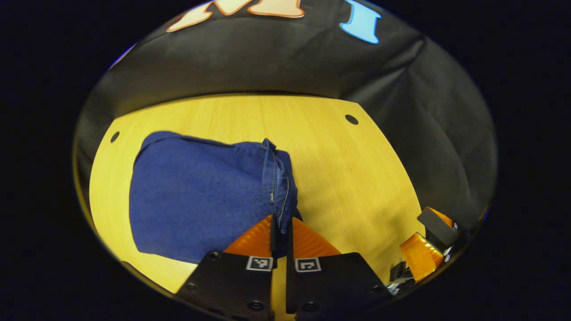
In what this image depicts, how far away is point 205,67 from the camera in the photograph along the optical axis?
0.780ft

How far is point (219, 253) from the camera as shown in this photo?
0.067 metres

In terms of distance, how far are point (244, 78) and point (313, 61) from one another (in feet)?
0.650

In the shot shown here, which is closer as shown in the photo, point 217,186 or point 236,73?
point 217,186

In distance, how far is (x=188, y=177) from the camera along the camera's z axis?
0.592 feet

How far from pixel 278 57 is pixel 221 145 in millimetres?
280

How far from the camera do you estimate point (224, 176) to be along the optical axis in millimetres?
195

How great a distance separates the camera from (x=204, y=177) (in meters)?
0.188

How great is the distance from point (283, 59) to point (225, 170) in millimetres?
326

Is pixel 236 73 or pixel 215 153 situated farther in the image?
pixel 236 73

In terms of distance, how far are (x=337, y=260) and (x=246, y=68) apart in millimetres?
431

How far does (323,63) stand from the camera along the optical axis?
0.299 meters

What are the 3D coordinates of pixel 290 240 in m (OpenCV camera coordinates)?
(0.004, 0.069, 0.097)

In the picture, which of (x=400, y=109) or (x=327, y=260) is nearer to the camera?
(x=327, y=260)

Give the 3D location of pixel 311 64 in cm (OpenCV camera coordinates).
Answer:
(7.4, -31.1, 30.2)

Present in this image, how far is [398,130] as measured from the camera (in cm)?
47.5

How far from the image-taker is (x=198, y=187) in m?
0.180
